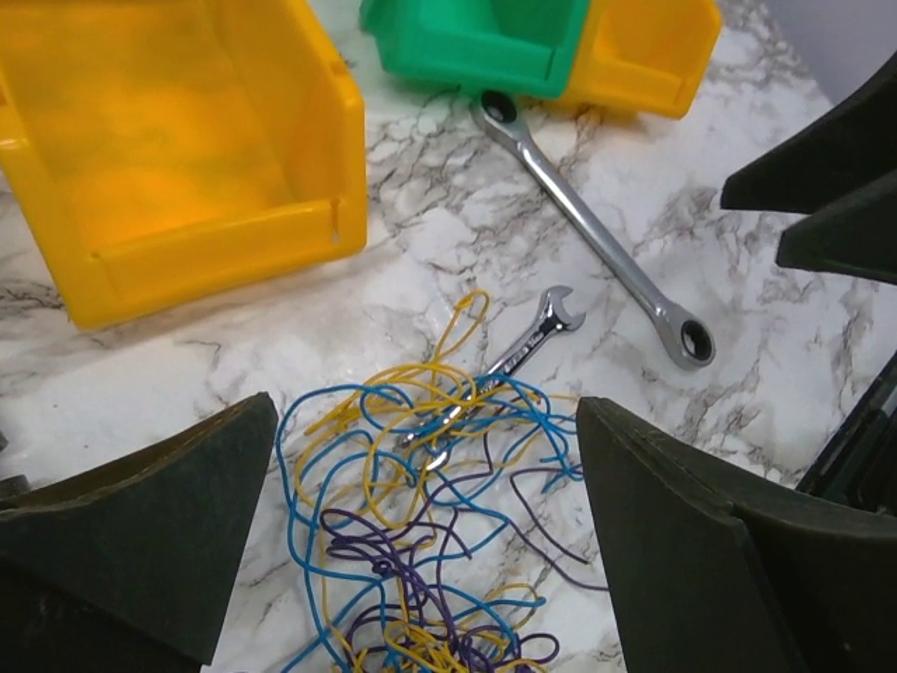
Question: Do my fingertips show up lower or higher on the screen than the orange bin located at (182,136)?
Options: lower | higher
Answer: lower

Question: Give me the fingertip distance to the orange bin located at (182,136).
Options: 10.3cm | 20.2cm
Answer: 20.2cm

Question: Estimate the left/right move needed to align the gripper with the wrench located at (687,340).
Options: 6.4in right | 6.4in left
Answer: 6.4in right

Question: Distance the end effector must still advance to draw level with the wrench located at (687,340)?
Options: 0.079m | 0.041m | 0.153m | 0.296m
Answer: 0.153m

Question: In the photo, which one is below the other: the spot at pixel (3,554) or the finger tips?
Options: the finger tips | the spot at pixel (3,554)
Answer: the spot at pixel (3,554)

